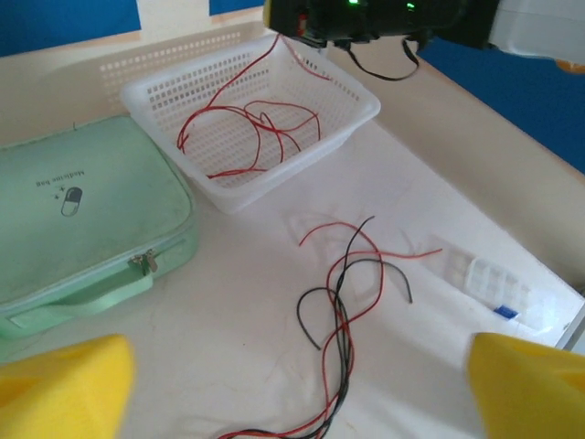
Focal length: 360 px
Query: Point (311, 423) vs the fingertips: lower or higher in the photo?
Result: lower
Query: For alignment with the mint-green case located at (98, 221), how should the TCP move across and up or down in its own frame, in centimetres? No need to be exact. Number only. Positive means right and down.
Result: (-23, 11)
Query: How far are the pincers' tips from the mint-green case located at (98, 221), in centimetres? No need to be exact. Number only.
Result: 39
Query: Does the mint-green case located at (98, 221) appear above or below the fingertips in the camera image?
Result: above
